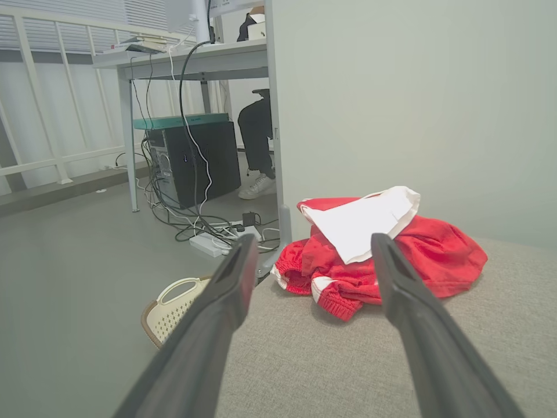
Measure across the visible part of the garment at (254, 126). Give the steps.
True span ≈ 34.3 cm
Edges: (253, 103), (258, 170)
Apparent span = √((258 − 253)² + (170 − 103)²) = 67 px
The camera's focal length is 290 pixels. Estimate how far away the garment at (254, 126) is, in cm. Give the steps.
Depth = focal length × true span ÷ apparent span = 290 × 34.3 ÷ 67 = 148.5 cm
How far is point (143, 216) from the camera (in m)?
1.466
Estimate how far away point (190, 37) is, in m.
0.987
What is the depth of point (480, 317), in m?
0.290
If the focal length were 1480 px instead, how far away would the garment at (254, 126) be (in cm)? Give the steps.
Depth = focal length × true span ÷ apparent span = 1480 × 34.3 ÷ 67 = 757.7 cm
